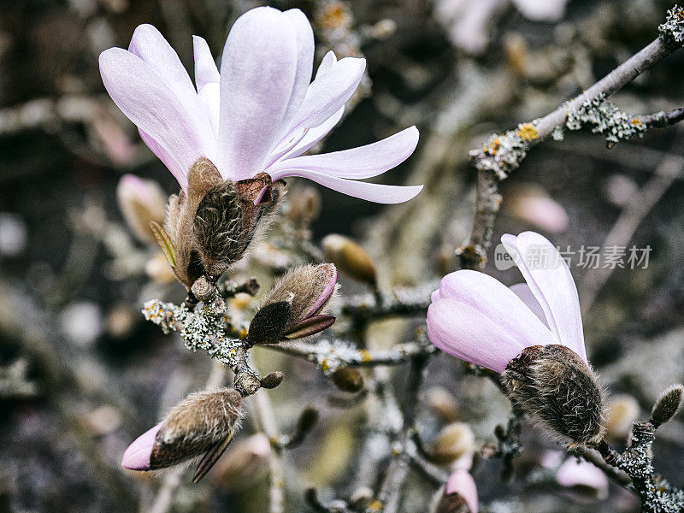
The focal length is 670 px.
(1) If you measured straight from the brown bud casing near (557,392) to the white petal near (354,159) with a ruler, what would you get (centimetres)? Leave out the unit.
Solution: 6.6
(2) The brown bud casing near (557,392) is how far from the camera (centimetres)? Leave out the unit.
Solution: 14.4
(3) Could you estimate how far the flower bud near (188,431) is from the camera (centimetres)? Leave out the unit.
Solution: 13.4
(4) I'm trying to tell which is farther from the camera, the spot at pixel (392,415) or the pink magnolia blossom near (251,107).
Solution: spot at pixel (392,415)
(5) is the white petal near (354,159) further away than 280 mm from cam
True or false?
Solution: False
